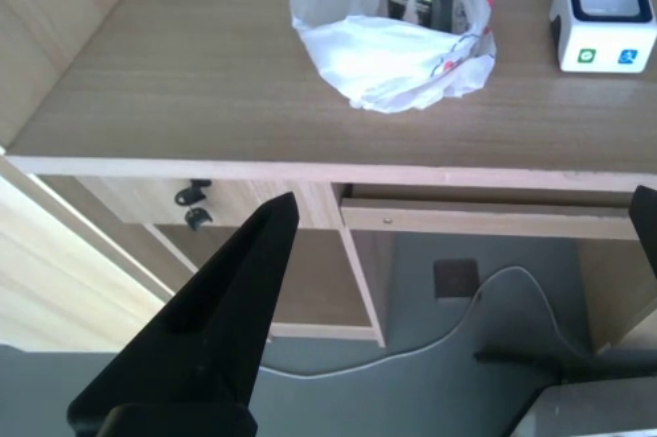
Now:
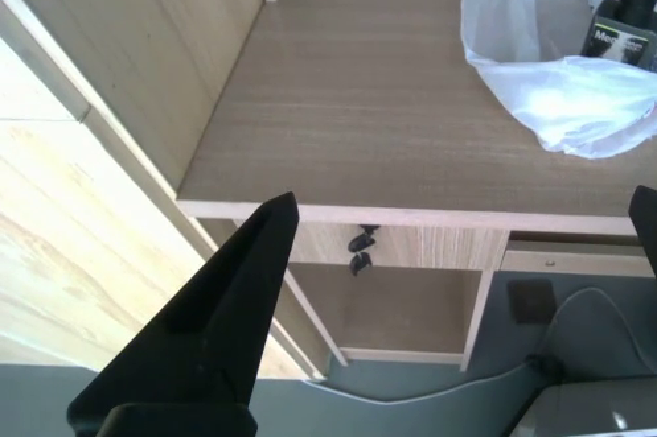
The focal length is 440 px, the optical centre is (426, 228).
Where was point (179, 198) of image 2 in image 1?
[7, 154]
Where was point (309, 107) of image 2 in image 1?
[152, 75]
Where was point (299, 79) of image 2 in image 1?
[149, 51]
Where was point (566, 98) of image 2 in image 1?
[358, 56]
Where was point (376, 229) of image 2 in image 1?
[208, 184]
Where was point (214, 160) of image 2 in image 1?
[50, 121]
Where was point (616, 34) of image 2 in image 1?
out of view
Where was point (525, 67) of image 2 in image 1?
[325, 29]
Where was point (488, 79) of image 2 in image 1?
[306, 43]
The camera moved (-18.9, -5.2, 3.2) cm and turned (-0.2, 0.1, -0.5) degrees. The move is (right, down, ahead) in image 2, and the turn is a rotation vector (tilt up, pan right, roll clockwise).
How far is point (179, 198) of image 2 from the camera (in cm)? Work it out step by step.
In image 1: (7, 154)
Lens distortion: too large to triangulate
Estimated depth ≈ 39.3 cm
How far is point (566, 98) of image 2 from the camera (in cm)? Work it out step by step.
In image 1: (358, 56)
Lens distortion: small
With the camera's turn undone = (358, 56) rotated by (0.2, -0.1, 0.5) degrees = (359, 54)
Disparity in x = 359 - 566 = -207 px
Pixels from centre = 359 - 426 = -67 px
Depth = (focal length * move right - pixels from centre * move ahead) / disparity = (440 * (-18.9) - (-67) * 3.2) / (-207) = (-8316 - (-214.4)) / (-207) = -8101.6 / (-207) = 39.1 cm
